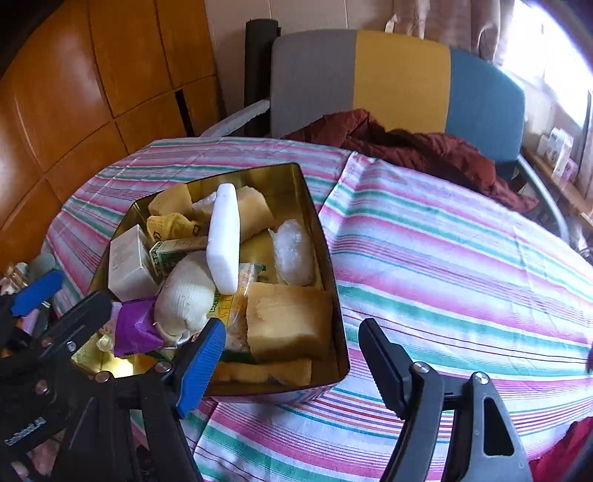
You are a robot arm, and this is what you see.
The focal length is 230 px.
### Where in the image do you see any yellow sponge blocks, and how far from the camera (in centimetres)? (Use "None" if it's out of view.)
(289, 320), 16.6cm

